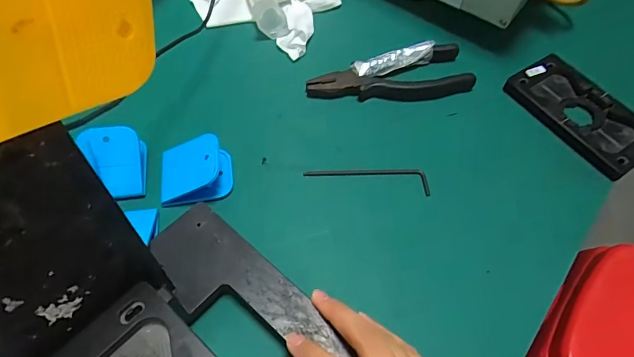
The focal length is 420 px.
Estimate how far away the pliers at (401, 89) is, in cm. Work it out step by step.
Opposite edges: (305, 92), (457, 56)
Physical span across the line of sight ≈ 15.0 cm
Span in the image = √((457 - 305)² + (92 - 56)²) = 156 px
Depth = focal length × physical span / span in the image = 420 × 15.0 / 156 = 40.4 cm
